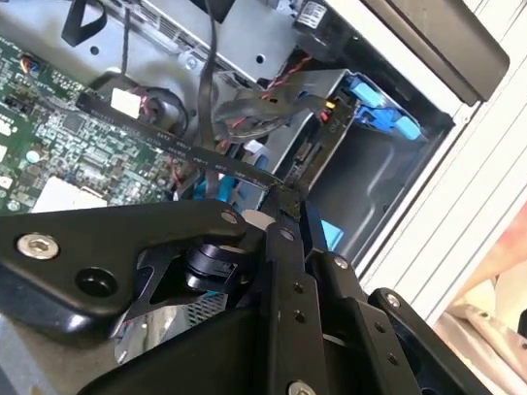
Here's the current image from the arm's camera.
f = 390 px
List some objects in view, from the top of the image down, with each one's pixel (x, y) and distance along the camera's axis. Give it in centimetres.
1. blue plastic latch: [371, 98]; 19.4 cm
2. blue plastic latch: [380, 119]; 23.1 cm
3. blue plastic latch: [404, 124]; 20.6 cm
4. blue plastic latch: [226, 184]; 24.7 cm
5. blue plastic latch: [333, 234]; 22.3 cm

